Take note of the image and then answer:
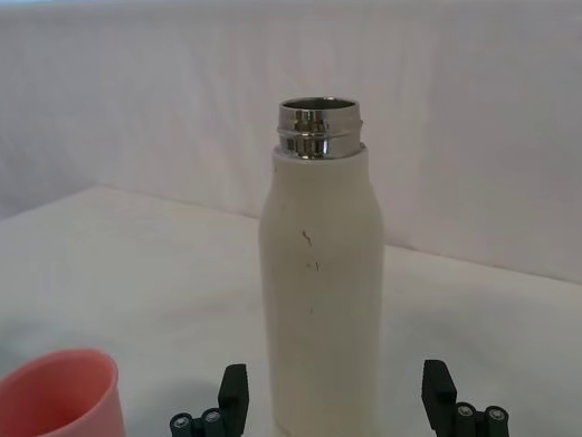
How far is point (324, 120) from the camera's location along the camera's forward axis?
0.20 meters

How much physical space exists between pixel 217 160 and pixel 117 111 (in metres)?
0.19

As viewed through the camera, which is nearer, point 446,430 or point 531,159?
point 446,430

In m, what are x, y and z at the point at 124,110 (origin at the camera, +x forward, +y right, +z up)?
(0.697, -0.255, 0.166)

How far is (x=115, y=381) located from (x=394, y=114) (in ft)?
1.24

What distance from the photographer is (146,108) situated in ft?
2.20

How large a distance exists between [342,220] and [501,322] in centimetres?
28.5

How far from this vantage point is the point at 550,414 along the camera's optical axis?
304 mm

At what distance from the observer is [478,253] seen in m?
0.50

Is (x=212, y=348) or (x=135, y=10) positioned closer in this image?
(x=212, y=348)

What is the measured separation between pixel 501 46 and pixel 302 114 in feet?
1.01

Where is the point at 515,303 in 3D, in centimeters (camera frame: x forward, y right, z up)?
(43.4, 23.1, -8.7)

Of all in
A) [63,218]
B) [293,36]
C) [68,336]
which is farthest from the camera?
[63,218]

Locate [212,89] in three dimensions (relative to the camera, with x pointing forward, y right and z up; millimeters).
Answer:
(596, -103, 170)

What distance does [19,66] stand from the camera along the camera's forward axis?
780 mm

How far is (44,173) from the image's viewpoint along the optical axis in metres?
0.88

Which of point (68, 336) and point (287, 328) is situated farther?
point (68, 336)

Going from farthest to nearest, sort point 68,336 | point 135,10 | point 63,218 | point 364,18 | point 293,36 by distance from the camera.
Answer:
point 63,218 > point 135,10 > point 293,36 > point 364,18 > point 68,336

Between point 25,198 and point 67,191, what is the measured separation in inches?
6.04

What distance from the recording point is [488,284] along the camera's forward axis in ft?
1.55

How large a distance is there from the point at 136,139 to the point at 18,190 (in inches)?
16.21

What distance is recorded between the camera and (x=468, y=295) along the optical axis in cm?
45.2

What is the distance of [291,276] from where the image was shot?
21.7 centimetres
